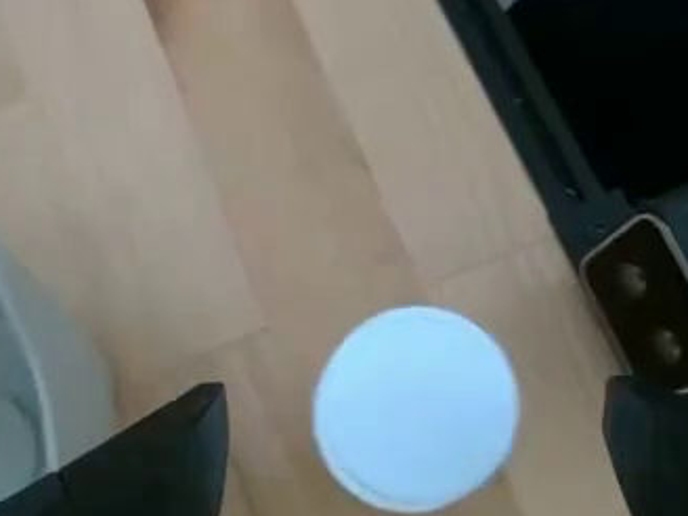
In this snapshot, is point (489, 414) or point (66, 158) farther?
point (66, 158)

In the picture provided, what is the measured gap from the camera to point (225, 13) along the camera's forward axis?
8.69 inches

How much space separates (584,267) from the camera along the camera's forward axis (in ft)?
0.582

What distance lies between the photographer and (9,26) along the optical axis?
221 millimetres

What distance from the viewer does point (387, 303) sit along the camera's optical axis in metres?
0.190

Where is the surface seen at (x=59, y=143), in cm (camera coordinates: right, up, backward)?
(-8.6, 3.5, -20.8)

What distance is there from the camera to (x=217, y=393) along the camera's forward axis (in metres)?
0.102

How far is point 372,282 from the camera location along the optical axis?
192 mm

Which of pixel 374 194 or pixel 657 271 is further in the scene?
pixel 374 194

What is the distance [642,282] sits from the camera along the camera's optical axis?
15.5cm

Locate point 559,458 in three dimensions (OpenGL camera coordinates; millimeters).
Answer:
(56, -53, -175)

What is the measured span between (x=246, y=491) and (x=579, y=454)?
0.088 meters

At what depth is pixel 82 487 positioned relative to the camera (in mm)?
70

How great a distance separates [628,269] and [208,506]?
0.368ft

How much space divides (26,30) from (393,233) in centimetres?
13.6

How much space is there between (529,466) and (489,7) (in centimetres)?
13.9

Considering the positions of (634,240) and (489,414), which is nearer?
(489,414)

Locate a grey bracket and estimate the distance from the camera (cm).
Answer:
(680,296), 14.3 cm
